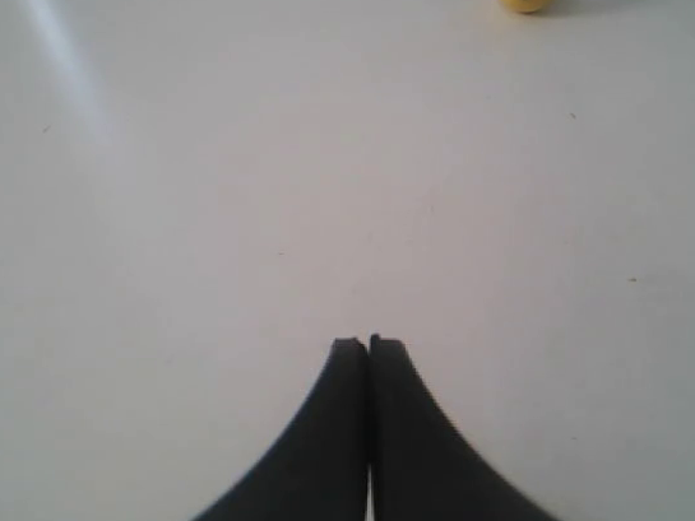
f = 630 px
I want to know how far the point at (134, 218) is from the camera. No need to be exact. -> ~37 cm
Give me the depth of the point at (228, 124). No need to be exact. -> ~44 cm
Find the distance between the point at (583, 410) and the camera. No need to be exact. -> ~25 cm
